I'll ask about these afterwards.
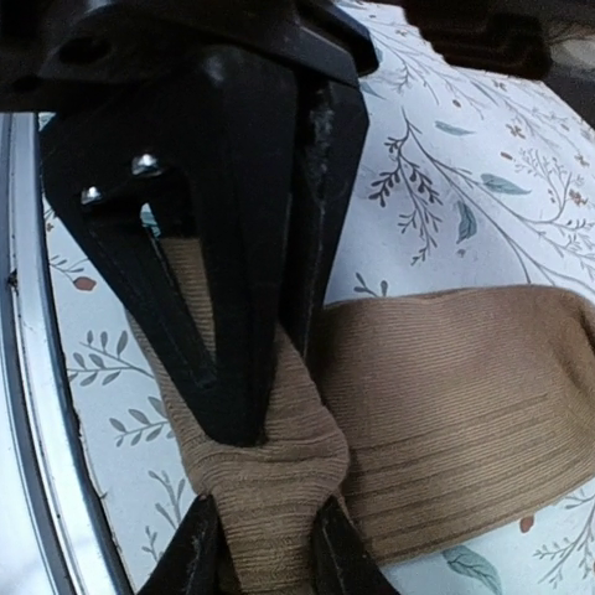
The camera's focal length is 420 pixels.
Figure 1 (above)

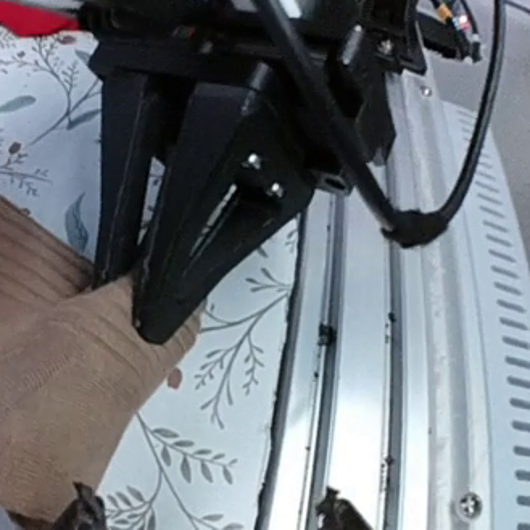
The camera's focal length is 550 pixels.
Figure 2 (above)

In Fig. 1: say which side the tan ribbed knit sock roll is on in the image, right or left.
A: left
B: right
B
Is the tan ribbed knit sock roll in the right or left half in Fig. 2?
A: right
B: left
B
